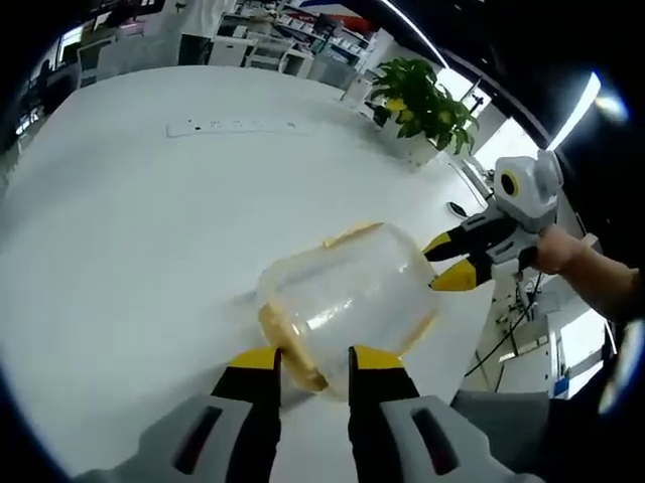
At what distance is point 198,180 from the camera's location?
234 mm

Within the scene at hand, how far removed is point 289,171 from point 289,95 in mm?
440

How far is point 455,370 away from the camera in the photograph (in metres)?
0.251

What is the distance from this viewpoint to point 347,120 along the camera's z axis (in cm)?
60.6

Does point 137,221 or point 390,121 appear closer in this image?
point 137,221

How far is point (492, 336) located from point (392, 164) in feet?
8.682

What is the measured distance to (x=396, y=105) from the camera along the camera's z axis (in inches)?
17.78

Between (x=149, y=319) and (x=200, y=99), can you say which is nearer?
(x=149, y=319)

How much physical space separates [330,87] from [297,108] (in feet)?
2.016

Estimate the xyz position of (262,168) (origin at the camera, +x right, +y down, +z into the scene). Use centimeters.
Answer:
(-8.5, -12.0, 29.6)

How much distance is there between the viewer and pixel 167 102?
0.981 ft

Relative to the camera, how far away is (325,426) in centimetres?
15.0

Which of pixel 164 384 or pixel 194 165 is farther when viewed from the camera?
pixel 194 165

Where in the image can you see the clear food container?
(348,297)

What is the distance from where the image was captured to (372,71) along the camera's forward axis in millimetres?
1714

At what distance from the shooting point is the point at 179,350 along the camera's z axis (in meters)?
0.136

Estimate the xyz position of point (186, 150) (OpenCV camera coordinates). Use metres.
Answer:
(-0.199, -0.148, 0.251)

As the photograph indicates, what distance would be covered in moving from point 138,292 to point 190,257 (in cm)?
6.6
